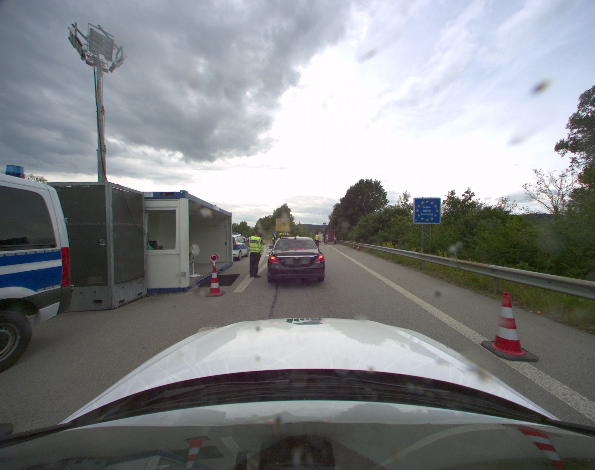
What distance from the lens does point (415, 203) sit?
511 inches

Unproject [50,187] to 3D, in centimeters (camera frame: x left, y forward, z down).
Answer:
(362, 320, -66)

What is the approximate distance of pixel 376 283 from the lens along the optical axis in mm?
6765

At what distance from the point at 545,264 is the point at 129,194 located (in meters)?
11.2

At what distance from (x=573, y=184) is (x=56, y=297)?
48.6 ft

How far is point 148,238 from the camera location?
6292mm

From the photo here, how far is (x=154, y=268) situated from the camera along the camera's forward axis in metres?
6.15

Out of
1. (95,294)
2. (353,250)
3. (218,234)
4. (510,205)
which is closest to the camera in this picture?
(95,294)

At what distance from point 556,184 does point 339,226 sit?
49.5m

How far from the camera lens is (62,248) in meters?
3.26

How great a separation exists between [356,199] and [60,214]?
132ft

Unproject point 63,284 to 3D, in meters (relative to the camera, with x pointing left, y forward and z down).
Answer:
(3.55, 3.32, 0.75)

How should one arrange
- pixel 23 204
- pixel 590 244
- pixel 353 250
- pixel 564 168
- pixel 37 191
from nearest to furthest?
pixel 23 204 → pixel 37 191 → pixel 590 244 → pixel 564 168 → pixel 353 250

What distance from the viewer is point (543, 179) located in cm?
999

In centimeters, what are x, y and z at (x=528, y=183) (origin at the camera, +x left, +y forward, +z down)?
(-967, 951, -213)

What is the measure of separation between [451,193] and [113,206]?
15.8 metres

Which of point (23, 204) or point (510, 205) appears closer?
point (23, 204)

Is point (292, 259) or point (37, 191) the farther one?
point (292, 259)

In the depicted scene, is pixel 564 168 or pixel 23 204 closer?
pixel 23 204

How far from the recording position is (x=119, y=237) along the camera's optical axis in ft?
16.7

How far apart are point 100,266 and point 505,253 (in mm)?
12388

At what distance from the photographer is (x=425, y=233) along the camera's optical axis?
54.1 feet

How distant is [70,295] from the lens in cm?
326
